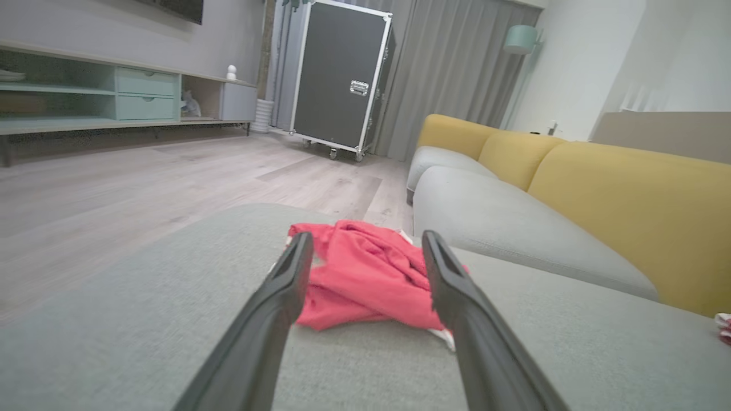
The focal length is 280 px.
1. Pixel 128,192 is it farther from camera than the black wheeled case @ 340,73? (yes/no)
no
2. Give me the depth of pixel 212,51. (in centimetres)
around 241.1 centimetres
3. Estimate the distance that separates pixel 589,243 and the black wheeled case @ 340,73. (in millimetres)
around 2337 millimetres
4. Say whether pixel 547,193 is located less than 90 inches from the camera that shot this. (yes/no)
yes
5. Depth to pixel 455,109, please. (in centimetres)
around 345.8 centimetres
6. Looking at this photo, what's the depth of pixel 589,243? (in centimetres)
around 78.0 centimetres
